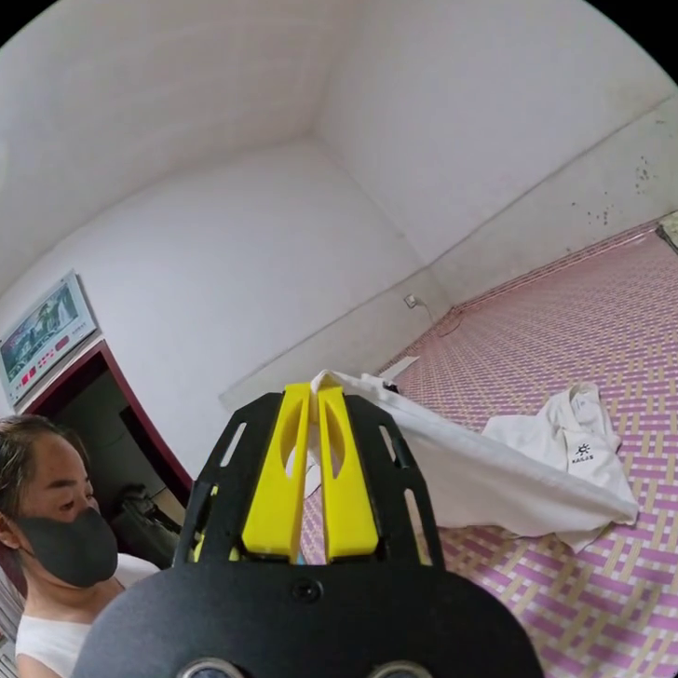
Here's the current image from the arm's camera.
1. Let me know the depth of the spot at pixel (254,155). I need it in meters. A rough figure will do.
approximately 1.91 meters
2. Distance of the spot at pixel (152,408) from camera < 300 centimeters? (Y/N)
Y
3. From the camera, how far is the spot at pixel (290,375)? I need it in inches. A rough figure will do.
approximately 65 inches
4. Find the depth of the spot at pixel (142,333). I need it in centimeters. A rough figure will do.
approximately 145 centimeters
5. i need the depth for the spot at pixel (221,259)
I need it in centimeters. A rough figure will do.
approximately 168 centimeters
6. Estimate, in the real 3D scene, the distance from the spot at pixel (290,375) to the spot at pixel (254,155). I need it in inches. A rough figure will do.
approximately 73 inches
